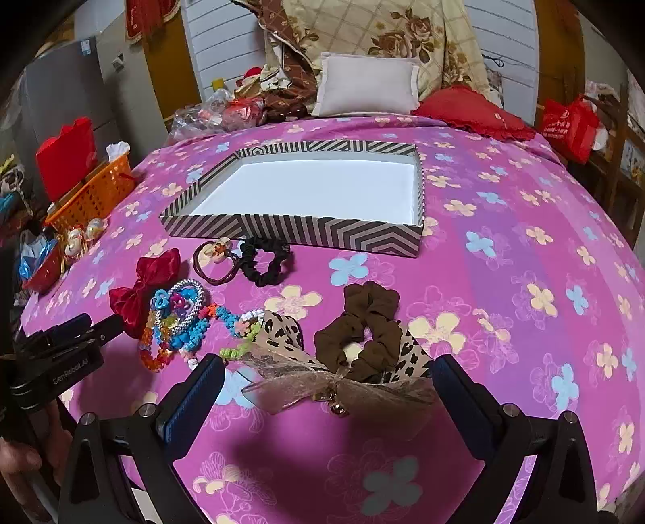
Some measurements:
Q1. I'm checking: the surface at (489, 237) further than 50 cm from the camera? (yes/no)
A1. No.

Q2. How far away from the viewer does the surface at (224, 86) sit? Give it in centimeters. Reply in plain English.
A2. The surface at (224, 86) appears at a camera distance of 89.1 cm.

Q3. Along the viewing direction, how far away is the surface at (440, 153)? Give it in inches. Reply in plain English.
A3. The z-distance from the camera to the surface at (440, 153) is 15.4 in.

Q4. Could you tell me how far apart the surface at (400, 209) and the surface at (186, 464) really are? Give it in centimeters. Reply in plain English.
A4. The actual distance between the surface at (400, 209) and the surface at (186, 464) is close to 32.3 cm.

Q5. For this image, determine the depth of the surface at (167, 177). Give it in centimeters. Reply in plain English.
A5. From the viewpoint of this photo, the surface at (167, 177) is 51.7 cm away.

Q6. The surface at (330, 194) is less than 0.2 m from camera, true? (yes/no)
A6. No.

